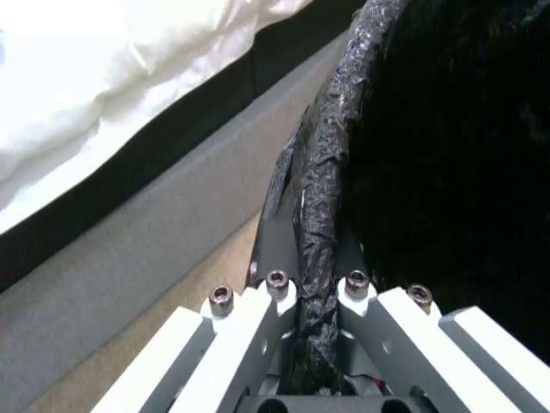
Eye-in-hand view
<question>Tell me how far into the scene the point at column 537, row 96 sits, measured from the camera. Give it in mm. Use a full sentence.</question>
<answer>The depth of the point at column 537, row 96 is 160 mm.</answer>
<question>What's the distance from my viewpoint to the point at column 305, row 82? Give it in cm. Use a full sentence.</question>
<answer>Measured from the camera, the point at column 305, row 82 is 70.8 cm away.</answer>
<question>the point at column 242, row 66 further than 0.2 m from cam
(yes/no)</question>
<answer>Yes.</answer>
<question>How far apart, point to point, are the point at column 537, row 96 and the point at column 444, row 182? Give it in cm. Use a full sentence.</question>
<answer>The distance separating the point at column 537, row 96 and the point at column 444, row 182 is roughly 6.1 cm.</answer>
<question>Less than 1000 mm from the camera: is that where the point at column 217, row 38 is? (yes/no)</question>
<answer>Yes.</answer>
